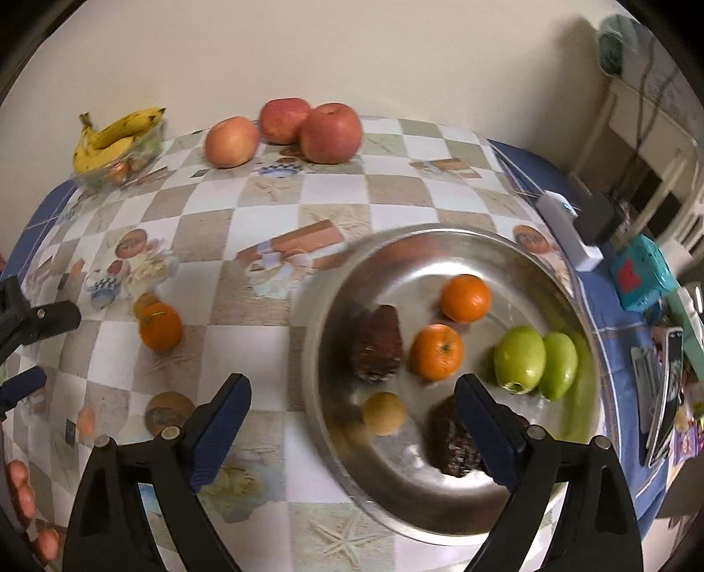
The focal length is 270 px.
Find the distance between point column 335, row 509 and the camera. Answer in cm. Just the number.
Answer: 13.2
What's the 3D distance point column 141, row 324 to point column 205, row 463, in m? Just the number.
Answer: 0.146
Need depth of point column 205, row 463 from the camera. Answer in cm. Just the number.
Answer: 6.3
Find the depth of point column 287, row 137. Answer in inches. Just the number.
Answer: 12.0
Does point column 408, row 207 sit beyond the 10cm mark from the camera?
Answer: Yes.
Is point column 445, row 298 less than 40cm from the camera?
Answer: Yes.
